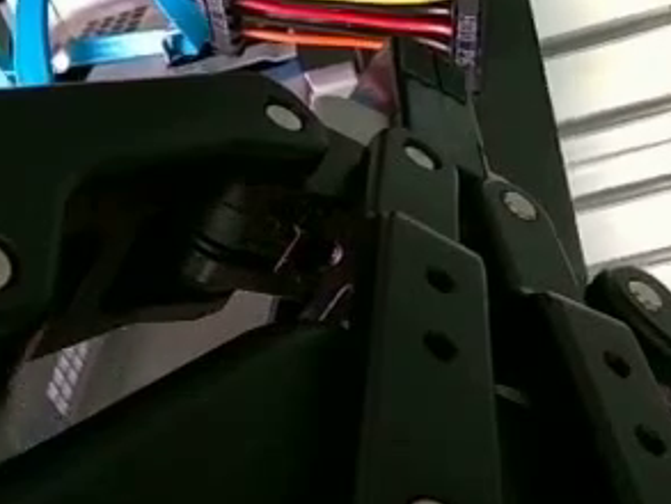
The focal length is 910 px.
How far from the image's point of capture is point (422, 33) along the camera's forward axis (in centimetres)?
16.8

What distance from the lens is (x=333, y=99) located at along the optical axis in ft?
0.461

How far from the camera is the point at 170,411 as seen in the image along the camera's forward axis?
0.247 ft

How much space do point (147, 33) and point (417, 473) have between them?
0.232 meters

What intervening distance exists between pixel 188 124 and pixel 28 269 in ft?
0.109

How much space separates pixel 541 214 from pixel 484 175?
10 millimetres

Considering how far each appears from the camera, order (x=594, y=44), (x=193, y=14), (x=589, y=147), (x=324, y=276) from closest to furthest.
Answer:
(x=324, y=276)
(x=193, y=14)
(x=594, y=44)
(x=589, y=147)

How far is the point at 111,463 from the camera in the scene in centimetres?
6.9

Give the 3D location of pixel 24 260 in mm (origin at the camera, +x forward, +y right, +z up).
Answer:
(76, -26, -1)

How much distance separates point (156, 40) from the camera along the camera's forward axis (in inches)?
10.82

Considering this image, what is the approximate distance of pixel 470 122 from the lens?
14.8cm

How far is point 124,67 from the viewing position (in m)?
0.281

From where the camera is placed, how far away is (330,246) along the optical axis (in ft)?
0.381

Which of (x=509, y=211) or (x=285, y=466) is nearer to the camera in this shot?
(x=285, y=466)

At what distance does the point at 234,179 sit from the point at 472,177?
4.1 centimetres

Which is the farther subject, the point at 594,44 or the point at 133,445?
the point at 594,44

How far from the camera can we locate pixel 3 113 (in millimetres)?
89

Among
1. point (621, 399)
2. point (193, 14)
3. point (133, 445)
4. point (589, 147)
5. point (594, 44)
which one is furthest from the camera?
point (589, 147)

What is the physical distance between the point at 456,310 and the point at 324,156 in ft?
0.114

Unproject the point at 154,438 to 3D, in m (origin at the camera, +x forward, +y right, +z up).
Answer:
(0.072, -0.014, -0.014)

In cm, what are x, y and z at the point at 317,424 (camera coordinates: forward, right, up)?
(8.2, -0.2, -1.5)

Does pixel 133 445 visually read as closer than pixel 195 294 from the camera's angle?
Yes
